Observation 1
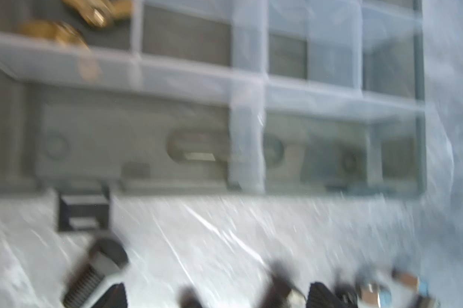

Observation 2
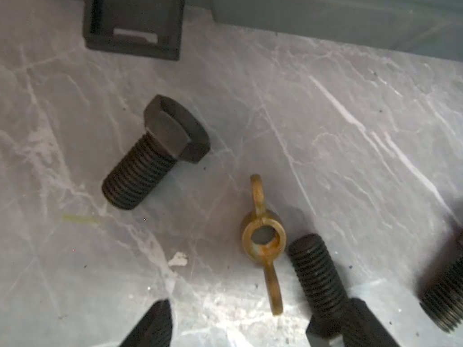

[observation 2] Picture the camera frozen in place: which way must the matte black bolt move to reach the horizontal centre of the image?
left
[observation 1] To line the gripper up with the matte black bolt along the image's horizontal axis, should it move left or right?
left
